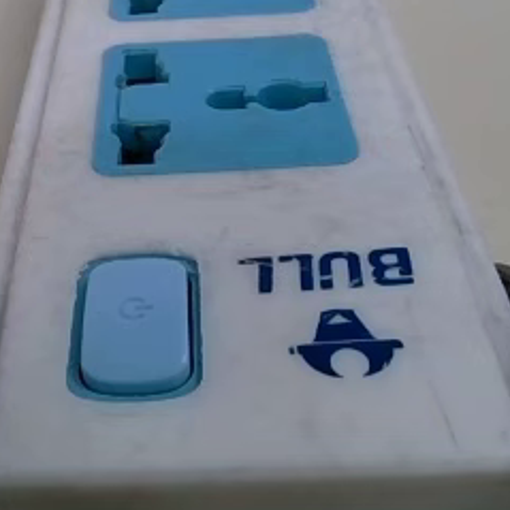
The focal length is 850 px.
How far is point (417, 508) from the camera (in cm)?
7.3
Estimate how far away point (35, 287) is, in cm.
8.9
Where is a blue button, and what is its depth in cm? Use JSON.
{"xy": [135, 323], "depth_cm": 8.4}
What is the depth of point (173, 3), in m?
0.14
